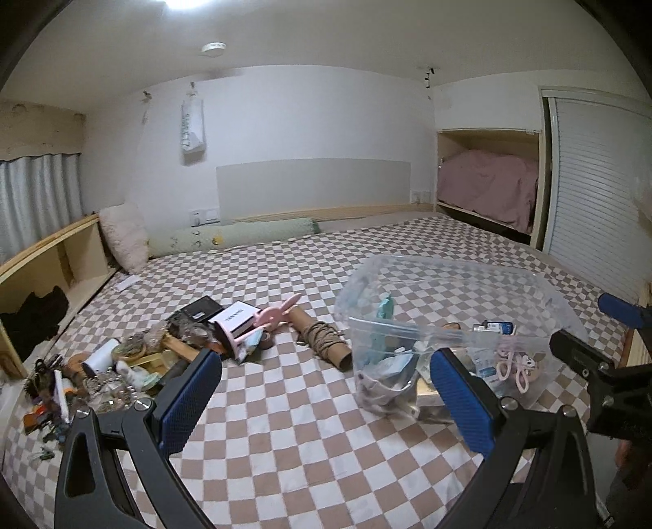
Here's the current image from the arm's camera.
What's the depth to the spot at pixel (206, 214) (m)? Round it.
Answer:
1.21
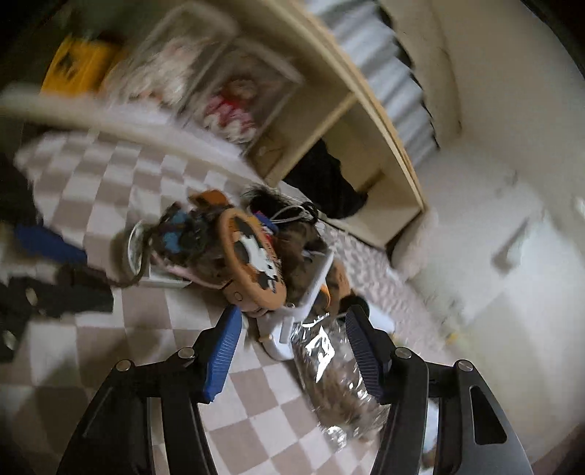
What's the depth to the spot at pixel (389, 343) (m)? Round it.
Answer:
0.08
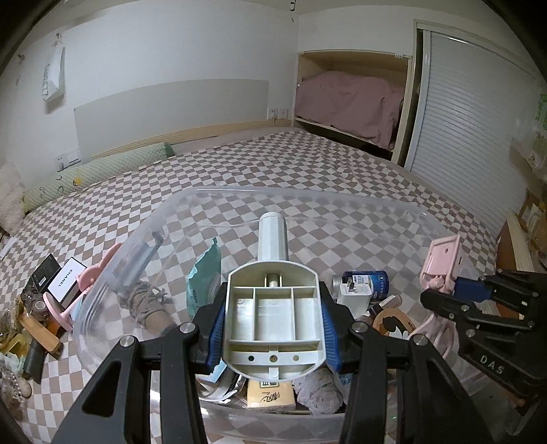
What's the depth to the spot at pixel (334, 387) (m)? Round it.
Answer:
0.17
